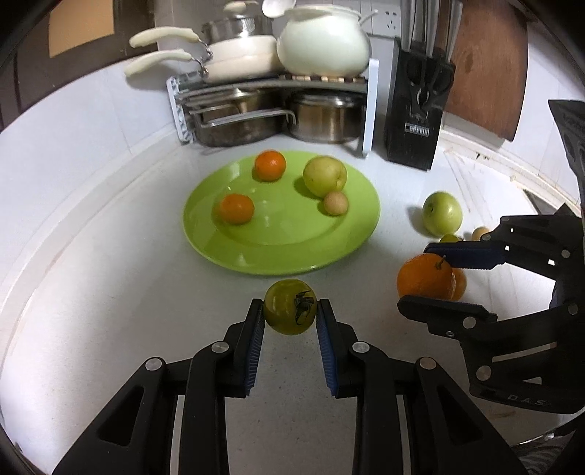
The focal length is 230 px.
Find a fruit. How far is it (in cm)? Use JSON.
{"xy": [289, 300], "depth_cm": 10.6}
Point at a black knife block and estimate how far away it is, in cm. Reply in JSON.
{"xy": [411, 127], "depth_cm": 28.1}
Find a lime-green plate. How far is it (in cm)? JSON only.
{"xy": [289, 236], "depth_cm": 21.8}
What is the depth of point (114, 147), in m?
0.29
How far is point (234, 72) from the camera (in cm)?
29.9
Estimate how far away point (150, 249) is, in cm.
22.3
